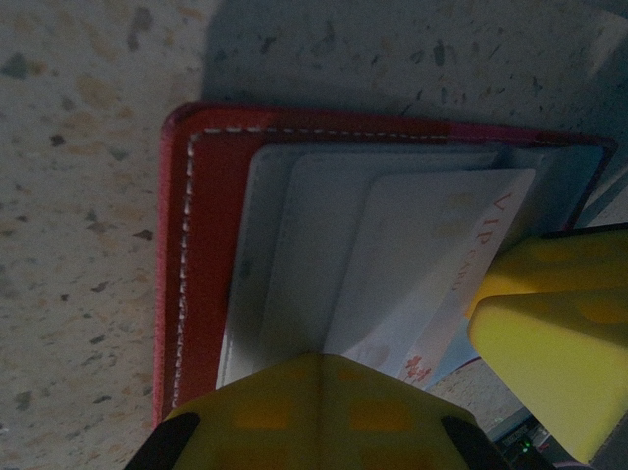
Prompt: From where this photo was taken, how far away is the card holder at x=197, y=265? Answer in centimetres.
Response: The card holder at x=197, y=265 sits 6.3 cm from the camera.

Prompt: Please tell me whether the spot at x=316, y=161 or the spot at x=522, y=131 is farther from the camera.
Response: When the spot at x=316, y=161 and the spot at x=522, y=131 are compared by camera distance, the farther is the spot at x=522, y=131.

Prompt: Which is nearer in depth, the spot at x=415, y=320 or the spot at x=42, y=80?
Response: Out of the spot at x=415, y=320 and the spot at x=42, y=80, closest to the camera is the spot at x=42, y=80.

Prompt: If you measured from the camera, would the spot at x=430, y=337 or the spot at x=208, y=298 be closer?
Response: From the camera's viewpoint, the closer of the spot at x=430, y=337 and the spot at x=208, y=298 is the spot at x=208, y=298.

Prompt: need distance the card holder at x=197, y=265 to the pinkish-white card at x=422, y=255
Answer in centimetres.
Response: Straight-line distance, the card holder at x=197, y=265 to the pinkish-white card at x=422, y=255: 5.5 cm.

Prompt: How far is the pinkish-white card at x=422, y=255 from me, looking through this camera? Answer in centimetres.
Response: From the lens, the pinkish-white card at x=422, y=255 is about 9.3 cm away.

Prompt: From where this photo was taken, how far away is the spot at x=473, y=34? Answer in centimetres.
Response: The depth of the spot at x=473, y=34 is 7.6 cm.

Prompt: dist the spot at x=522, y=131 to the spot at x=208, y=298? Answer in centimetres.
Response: The spot at x=522, y=131 and the spot at x=208, y=298 sit about 9.1 cm from each other.

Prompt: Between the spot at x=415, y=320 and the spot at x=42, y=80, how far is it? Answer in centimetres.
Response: From the spot at x=42, y=80 to the spot at x=415, y=320 it is 9.8 cm.

